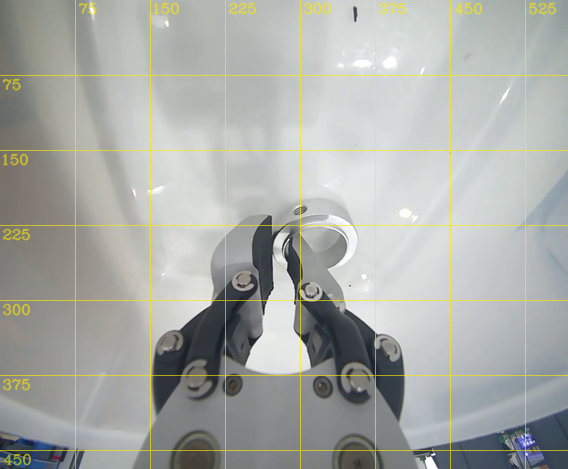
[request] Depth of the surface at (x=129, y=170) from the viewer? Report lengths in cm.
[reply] 10.3
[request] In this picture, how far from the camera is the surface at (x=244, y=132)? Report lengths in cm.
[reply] 9.4
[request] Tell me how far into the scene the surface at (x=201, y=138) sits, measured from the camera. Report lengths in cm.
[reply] 9.5
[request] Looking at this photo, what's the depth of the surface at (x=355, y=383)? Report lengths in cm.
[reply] 5.7
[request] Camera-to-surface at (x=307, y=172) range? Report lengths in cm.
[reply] 10.7
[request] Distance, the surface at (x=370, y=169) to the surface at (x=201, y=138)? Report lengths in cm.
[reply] 8.3
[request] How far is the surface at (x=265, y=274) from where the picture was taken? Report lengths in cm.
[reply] 11.0
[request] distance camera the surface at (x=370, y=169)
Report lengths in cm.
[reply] 10.7
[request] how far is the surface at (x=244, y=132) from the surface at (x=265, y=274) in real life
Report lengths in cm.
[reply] 6.8
